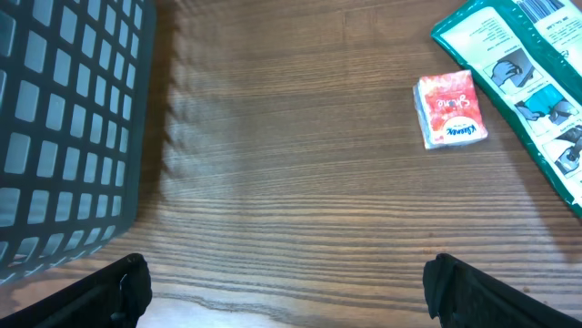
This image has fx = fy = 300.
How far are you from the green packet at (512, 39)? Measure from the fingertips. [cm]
The fingertips are 35.4 centimetres from the green packet at (512, 39).
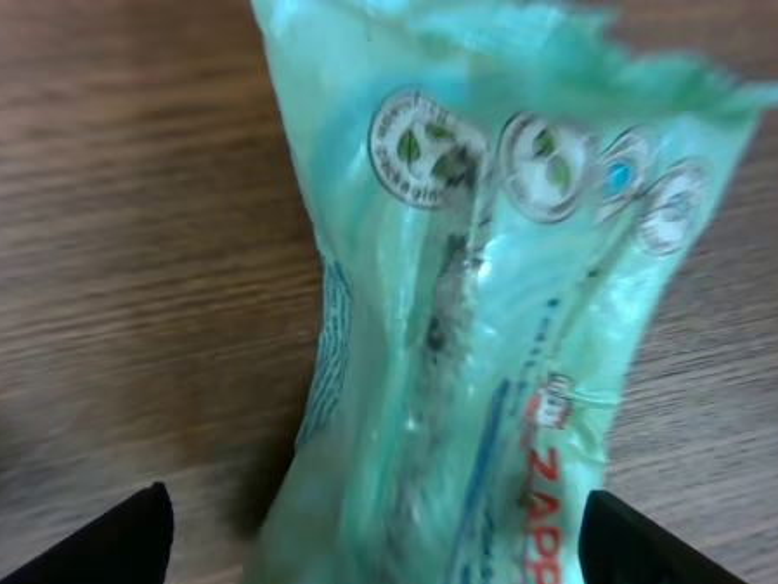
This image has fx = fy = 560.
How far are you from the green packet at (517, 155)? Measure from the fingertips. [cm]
The fingertips are 6.2 centimetres from the green packet at (517, 155).
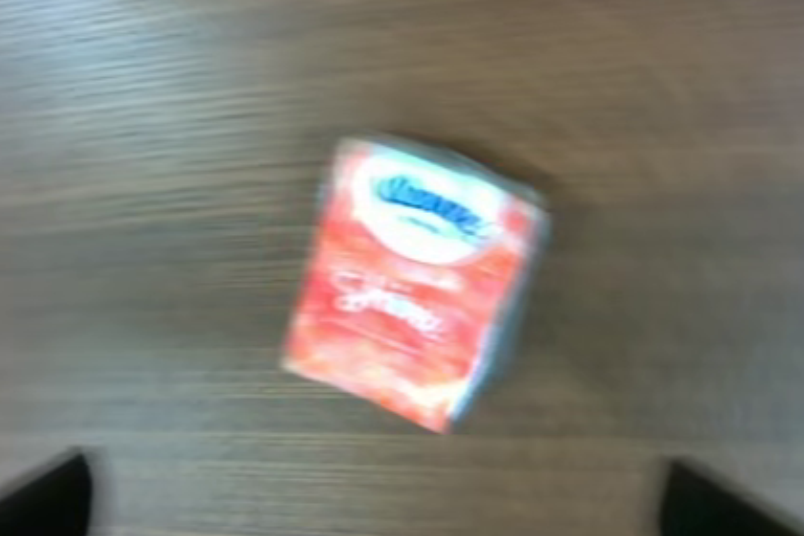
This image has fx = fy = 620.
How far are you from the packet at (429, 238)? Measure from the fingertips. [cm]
The fingertips are 8.6 centimetres from the packet at (429, 238).
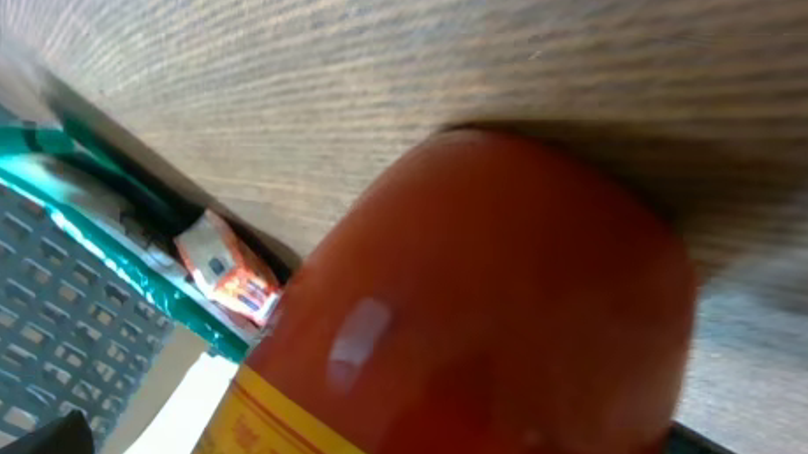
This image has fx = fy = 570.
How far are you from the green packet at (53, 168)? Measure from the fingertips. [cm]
The fingertips are 26.3 centimetres from the green packet at (53, 168).
